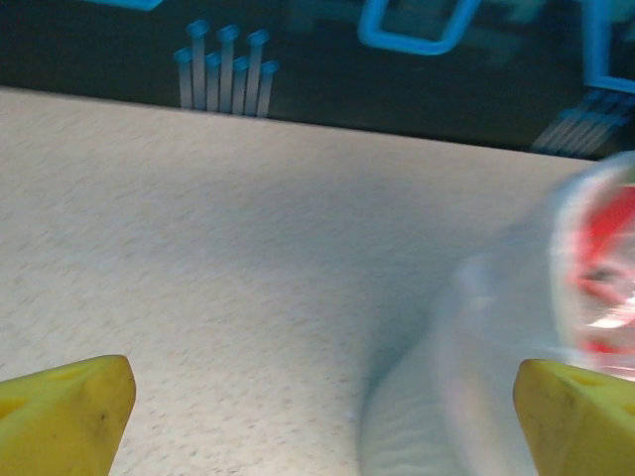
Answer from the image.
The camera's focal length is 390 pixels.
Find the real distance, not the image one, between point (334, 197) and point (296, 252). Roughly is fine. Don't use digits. Eleven centimetres.
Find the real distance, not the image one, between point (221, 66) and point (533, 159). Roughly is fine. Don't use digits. Fifty-six centimetres.
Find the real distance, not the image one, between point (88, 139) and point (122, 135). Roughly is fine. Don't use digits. Four centimetres.
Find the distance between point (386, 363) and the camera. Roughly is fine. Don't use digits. Forty-three centimetres.
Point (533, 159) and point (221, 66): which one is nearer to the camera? Point (221, 66).
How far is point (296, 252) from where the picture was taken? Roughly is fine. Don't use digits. Forty-eight centimetres.
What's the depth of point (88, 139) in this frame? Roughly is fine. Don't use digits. Fifty centimetres.
